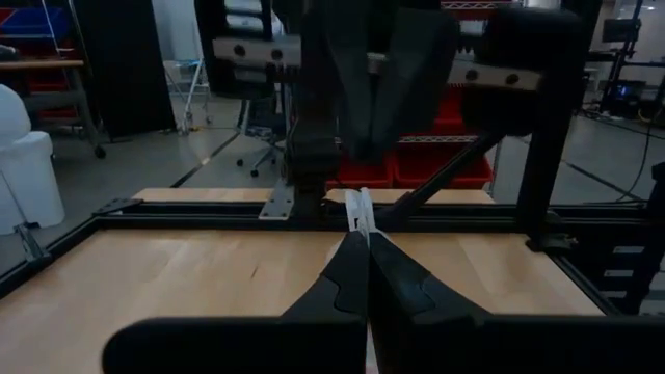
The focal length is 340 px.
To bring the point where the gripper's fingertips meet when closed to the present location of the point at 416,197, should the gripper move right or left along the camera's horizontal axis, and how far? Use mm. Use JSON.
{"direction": "right", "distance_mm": 122}

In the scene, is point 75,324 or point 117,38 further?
point 117,38

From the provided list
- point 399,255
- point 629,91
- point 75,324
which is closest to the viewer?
point 399,255

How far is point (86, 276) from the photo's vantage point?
0.454 metres

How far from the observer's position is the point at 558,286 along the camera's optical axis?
1.410 ft

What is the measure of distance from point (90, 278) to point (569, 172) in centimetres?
371.2

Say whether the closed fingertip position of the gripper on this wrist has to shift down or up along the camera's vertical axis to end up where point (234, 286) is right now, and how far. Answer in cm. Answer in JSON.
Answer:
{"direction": "down", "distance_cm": 10.6}

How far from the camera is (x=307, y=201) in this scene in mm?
554

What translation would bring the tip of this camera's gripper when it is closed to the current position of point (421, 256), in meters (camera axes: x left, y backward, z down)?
(-0.118, -0.386, 0.078)

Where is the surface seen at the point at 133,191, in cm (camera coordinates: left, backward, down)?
(164.1, -272.6, 1.4)

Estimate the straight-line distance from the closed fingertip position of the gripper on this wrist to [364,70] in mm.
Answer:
74

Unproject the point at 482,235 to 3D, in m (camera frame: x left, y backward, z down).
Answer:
(-0.242, -0.548, 0.074)

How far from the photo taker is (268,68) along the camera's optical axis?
179 millimetres

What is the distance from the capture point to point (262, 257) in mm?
495

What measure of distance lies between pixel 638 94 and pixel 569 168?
9.150 ft

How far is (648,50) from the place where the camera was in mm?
4619

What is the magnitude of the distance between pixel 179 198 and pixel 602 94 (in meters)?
6.496

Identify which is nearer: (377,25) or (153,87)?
(377,25)

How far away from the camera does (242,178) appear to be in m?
2.999

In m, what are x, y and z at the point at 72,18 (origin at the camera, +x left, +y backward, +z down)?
(2.907, -3.688, -1.904)

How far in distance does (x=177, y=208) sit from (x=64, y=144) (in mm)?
4513

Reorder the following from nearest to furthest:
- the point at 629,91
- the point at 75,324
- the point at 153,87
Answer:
the point at 75,324
the point at 153,87
the point at 629,91

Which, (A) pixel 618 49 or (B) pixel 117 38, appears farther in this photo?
(A) pixel 618 49

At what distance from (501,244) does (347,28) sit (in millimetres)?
479

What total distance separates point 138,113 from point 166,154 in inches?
38.48

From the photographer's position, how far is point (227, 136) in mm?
4384

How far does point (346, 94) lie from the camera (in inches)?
5.18
